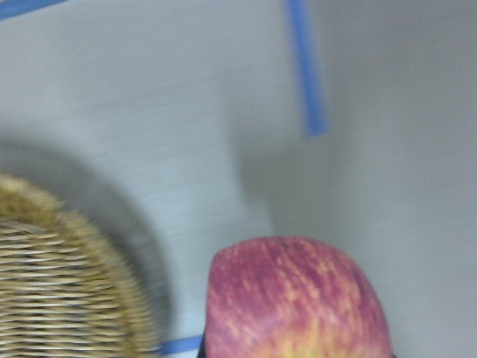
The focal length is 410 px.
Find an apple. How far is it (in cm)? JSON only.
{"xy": [298, 349], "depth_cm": 10.2}
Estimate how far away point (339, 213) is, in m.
0.260
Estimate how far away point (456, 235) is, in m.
0.263
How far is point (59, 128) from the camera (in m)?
0.250
